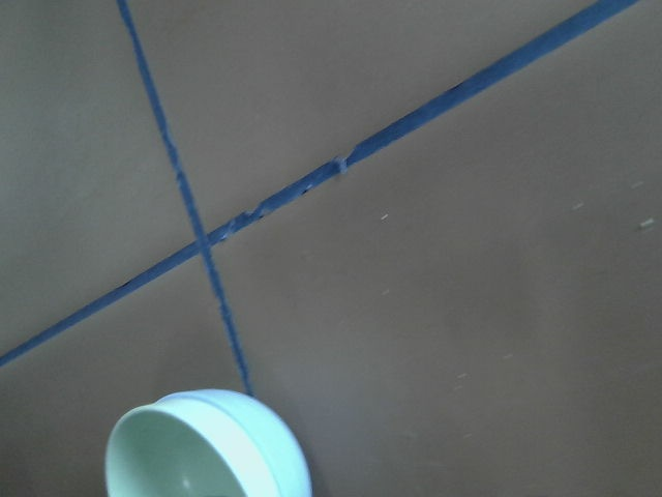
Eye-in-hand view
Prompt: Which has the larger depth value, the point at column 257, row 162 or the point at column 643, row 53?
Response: point at column 257, row 162

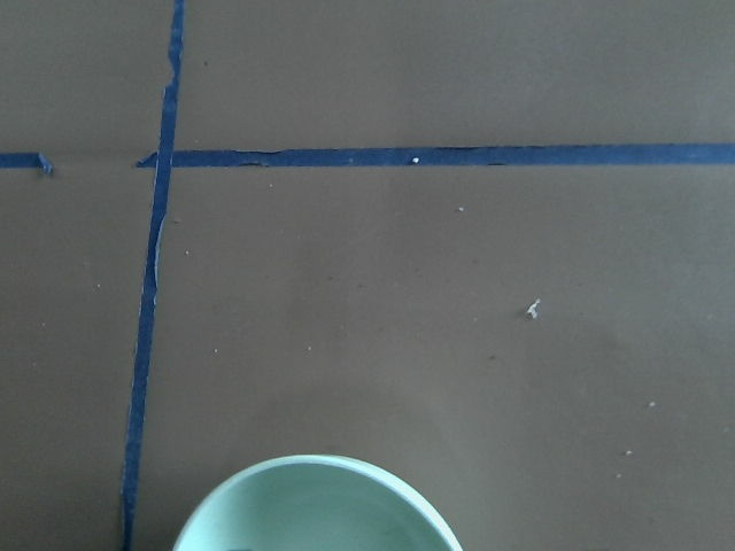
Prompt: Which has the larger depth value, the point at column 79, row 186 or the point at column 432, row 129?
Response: point at column 79, row 186

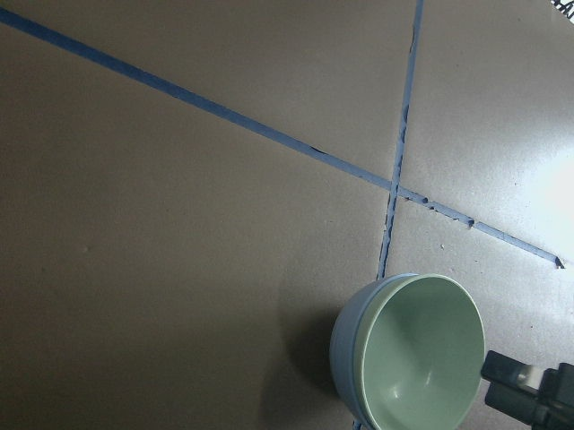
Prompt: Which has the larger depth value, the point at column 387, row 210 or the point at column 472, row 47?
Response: point at column 472, row 47

